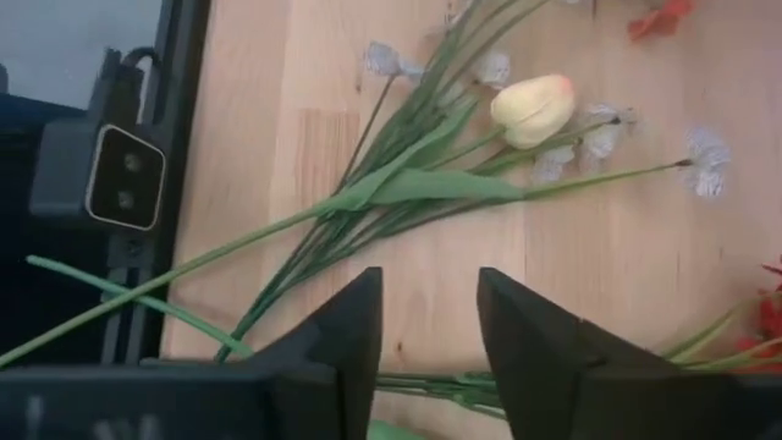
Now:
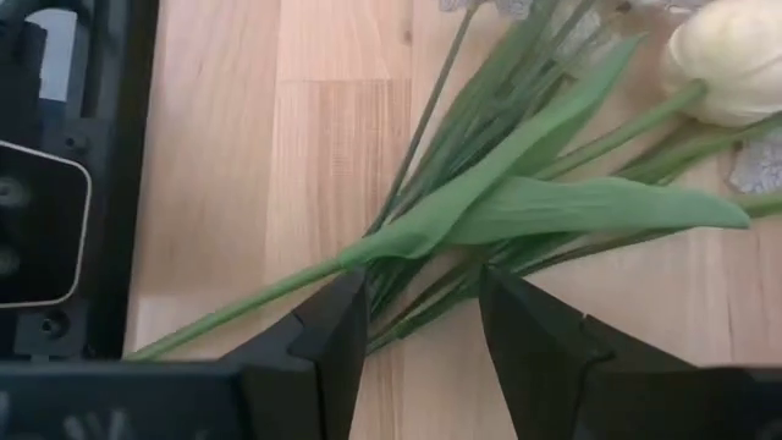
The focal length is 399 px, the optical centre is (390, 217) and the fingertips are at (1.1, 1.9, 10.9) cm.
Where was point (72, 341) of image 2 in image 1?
[144, 259]
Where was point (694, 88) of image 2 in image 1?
[499, 128]
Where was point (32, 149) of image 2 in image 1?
[139, 139]
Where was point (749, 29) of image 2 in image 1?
[519, 100]
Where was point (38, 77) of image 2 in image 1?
[139, 98]
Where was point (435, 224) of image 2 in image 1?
[366, 191]
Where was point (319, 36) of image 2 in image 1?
[306, 84]
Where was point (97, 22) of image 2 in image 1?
[165, 66]
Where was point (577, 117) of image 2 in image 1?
[444, 138]
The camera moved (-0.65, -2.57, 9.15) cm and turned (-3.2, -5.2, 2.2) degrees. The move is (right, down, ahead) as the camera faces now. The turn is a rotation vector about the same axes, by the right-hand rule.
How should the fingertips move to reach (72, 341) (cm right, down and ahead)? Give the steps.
Match in image 1: (144, 259)
Lens distortion: small
Corrected for the turn = (144, 259) rotated by (3.2, 5.2, -2.2) degrees = (194, 243)
Disparity in x = 194 − 72 = 122 px
Pixels from centre = 194 − 390 = -196 px
Depth = (focal length × move right − pixels from centre × move ahead) / disparity = (399 × (-0.65) − (-196) × 9.15) / 122 = (-259.35 − (-1793.4)) / 122 = 1534.05 / 122 = 12.6 cm
Right of the camera = (x − centre x) × depth / focal length = (72 − 390) × 12.6 / 399 = -10.0 cm
Down from the camera = (y − centre y) × depth / focal length = (341 − 217) × 12.6 / 399 = 3.9 cm
From the fingertips = (right, down, depth) − fingertips = (-10.0, 3.9, 12.6) − (1.1, 1.9, 10.9) = (-11.1, 2.0, 1.7) cm
Between the fingers? no
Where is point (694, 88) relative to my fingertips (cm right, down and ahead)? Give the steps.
Match in image 1: (499, 128)
Lens distortion: small
Corrected for the turn = (499, 128) rotated by (3.2, 5.2, -2.2) degrees = (537, 96)
Disparity in x = 537 − 694 = -157 px
Pixels from centre = 537 − 390 = 147 px
Depth = (focal length × move right − pixels from centre × move ahead) / disparity = (399 × (-0.65) − 147 × 9.15) / (-157) = (-259.35 − 1345.05) / (-157) = -1604.4 / (-157) = 10.2 cm
Right of the camera ≈ 7.9 cm
Down from the camera ≈ -3.4 cm
From the fingertips = (right, down, depth) − fingertips = (7.9, -3.4, 10.2) − (1.1, 1.9, 10.9) = (6.8, -5.3, -0.7) cm
Between the fingers? no
